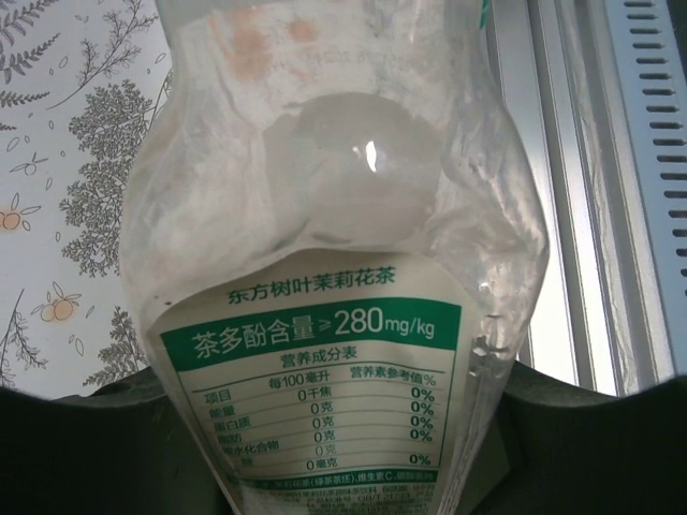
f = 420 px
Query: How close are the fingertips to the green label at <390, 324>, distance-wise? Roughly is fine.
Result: 3 in
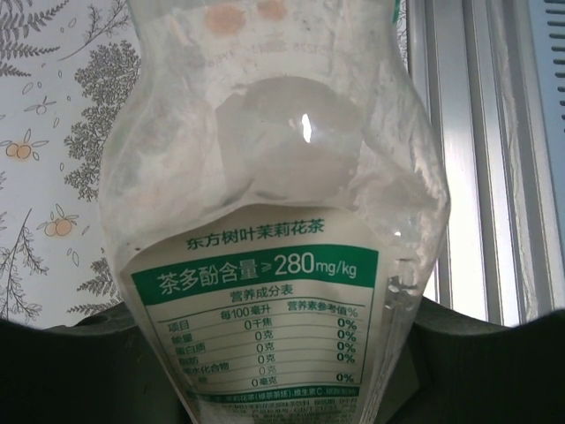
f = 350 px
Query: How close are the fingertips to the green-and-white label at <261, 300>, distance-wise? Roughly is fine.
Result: 3 in
